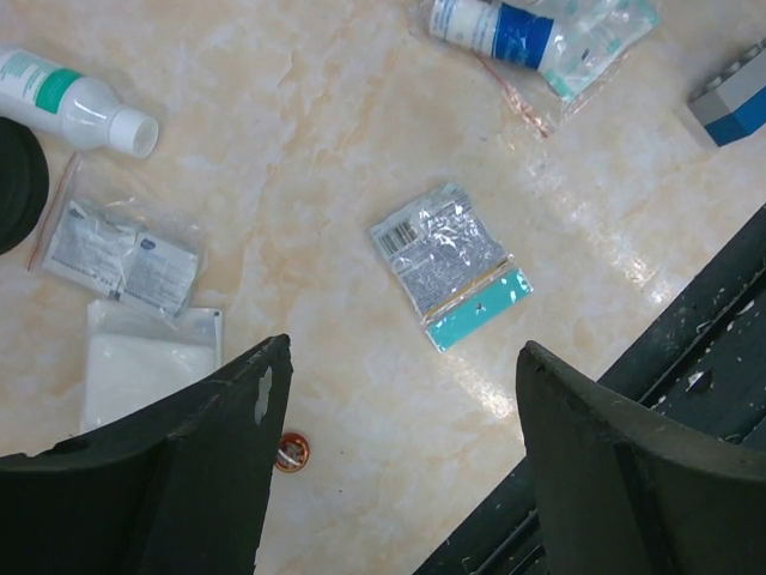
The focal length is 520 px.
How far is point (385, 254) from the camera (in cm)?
35.1
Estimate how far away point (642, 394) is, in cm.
37.3
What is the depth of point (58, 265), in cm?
34.4
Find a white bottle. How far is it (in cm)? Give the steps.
Position in the image: (36, 92)
Edge pixels: (53, 133), (78, 74)
Size in pixels = sqrt((78 - 53)^2 + (133 - 74)^2) = 64 px
Actual size: about 4.0 cm
Depth = focal length * actual size / size in pixels = 520 * 4.0 / 64 = 32.5 cm
